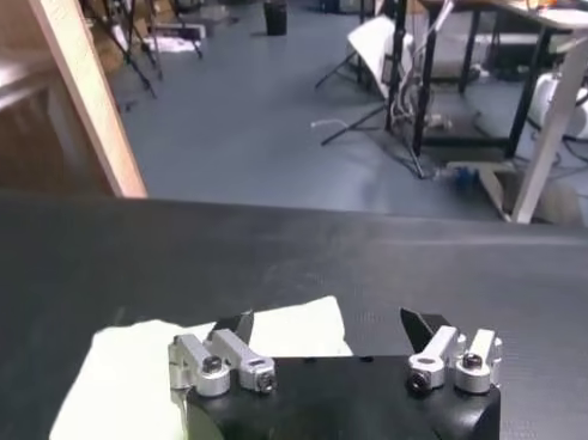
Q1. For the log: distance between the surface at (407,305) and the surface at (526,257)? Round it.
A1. Around 11 cm, point to point.

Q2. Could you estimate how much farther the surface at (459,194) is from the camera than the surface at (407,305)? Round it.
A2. 148 cm, approximately.

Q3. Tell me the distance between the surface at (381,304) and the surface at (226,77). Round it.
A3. Close to 342 cm.

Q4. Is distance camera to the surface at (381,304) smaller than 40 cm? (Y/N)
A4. Y.

